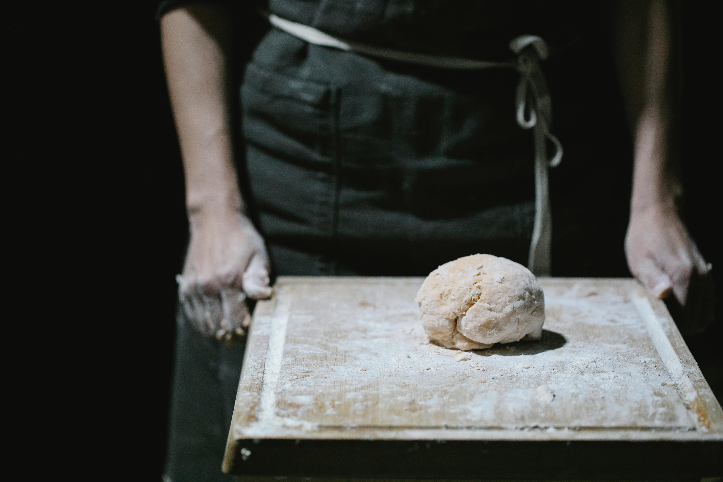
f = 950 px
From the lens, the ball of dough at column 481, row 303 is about 38.1 in away.
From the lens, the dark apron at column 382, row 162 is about 47.6 in away.
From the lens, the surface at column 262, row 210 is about 49.8 in away.
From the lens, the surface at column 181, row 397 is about 52.3 in away.
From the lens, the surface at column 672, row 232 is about 45.4 in away.
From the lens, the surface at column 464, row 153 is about 47.5 in away.
